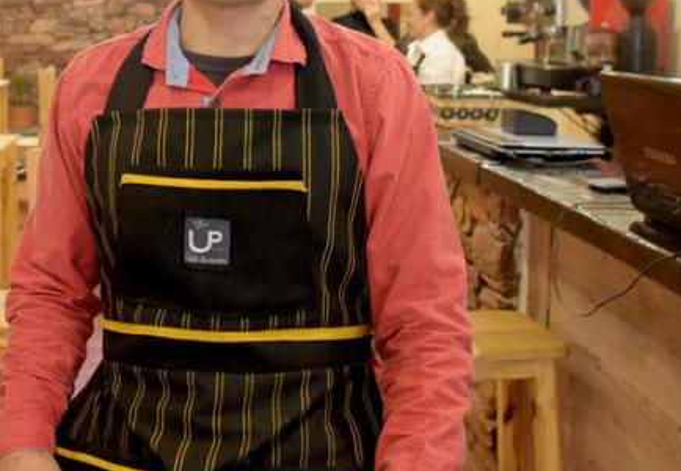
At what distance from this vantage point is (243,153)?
140 centimetres

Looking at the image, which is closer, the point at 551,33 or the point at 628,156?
the point at 628,156

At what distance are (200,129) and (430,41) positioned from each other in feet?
14.7

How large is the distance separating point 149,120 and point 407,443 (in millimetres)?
486

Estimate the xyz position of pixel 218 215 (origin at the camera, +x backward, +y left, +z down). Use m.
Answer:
(-1.38, 0.14, -0.02)

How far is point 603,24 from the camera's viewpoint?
19.3 ft

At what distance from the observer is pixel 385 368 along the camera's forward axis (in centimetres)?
147

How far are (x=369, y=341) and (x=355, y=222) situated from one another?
15cm

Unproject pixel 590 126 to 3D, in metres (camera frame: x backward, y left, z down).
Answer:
(-6.41, -1.33, -0.59)

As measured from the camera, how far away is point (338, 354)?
1.43 m

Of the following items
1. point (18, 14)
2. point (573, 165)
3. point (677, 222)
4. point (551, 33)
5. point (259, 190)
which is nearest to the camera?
point (259, 190)

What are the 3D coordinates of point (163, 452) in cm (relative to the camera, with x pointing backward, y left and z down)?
(-133, 20, 24)

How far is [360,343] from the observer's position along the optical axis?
57.3 inches

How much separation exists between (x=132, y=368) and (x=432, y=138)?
1.51ft

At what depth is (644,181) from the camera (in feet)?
5.95

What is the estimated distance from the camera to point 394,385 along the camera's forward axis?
4.71 feet

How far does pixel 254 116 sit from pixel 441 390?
39 cm

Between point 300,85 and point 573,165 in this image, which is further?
point 573,165

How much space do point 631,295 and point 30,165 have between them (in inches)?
79.7

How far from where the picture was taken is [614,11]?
5.87m

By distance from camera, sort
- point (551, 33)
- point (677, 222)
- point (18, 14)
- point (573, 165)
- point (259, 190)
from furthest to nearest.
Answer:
point (18, 14) > point (551, 33) > point (573, 165) > point (677, 222) > point (259, 190)

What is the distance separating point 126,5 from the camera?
12382mm

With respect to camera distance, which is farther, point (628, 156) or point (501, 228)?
point (501, 228)
